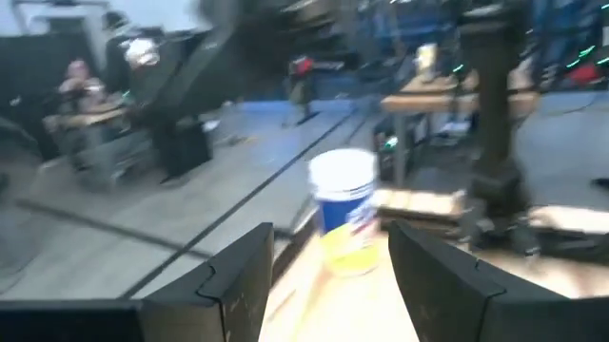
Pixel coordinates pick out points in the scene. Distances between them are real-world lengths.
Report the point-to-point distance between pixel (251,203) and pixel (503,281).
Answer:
approximately 2.70m
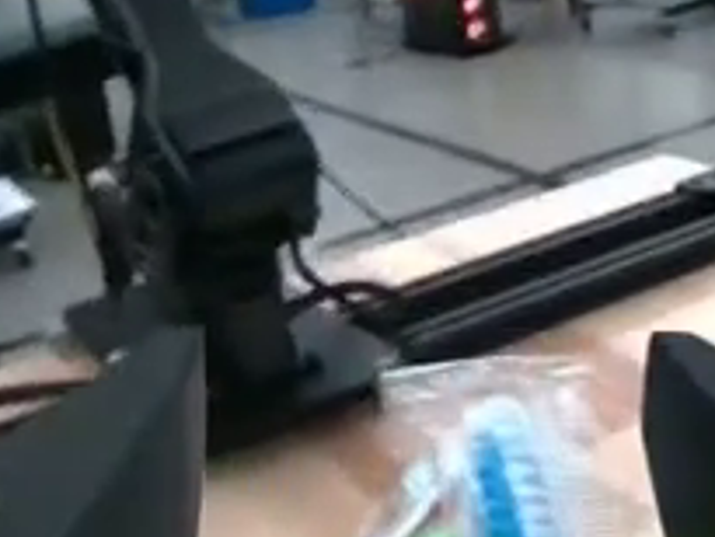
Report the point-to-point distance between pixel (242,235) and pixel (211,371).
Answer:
approximately 0.07m
